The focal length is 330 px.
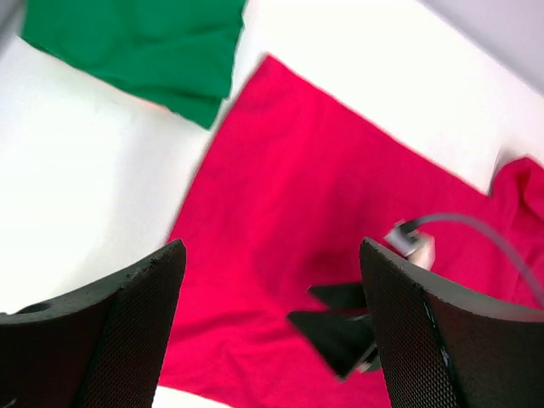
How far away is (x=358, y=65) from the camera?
49.6 centimetres

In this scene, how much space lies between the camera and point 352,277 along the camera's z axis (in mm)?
473

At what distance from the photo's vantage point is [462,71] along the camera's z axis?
0.554m

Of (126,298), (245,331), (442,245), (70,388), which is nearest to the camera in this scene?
(70,388)

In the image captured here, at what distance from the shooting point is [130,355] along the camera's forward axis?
0.304 ft

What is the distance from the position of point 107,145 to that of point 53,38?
0.117 metres

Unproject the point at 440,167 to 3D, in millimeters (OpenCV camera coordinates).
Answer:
(267, -63, 531)

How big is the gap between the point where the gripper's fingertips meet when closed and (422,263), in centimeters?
25.4

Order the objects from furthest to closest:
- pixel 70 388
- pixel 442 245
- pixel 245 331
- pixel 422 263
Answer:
pixel 442 245, pixel 245 331, pixel 422 263, pixel 70 388

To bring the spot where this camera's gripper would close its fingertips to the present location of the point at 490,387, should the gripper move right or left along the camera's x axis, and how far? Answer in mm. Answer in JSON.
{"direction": "right", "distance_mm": 43}

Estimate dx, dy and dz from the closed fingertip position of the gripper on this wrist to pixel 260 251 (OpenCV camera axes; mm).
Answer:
(-17, 40, 286)

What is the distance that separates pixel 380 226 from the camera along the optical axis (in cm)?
49.1

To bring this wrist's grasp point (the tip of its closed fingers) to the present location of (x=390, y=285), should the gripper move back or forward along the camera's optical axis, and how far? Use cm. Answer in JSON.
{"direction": "back", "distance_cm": 4.0}

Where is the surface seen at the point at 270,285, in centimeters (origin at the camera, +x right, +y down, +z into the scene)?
(-0.6, 10.3, 43.6)

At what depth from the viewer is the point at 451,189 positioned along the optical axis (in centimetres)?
53.4

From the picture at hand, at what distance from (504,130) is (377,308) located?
1.993 feet

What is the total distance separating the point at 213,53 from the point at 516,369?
1.305 feet

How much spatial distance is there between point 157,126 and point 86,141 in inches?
3.24

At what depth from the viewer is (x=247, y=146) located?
437 millimetres

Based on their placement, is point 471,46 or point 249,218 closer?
point 249,218

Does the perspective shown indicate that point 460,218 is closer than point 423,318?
No

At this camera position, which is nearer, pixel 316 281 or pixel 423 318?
pixel 423 318

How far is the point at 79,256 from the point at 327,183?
32.4 cm

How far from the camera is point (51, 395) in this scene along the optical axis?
0.213ft

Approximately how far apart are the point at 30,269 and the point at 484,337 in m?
0.432

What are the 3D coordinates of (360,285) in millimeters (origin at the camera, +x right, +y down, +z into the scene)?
(98, 89, 378)

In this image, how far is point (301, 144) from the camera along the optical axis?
18.13 inches
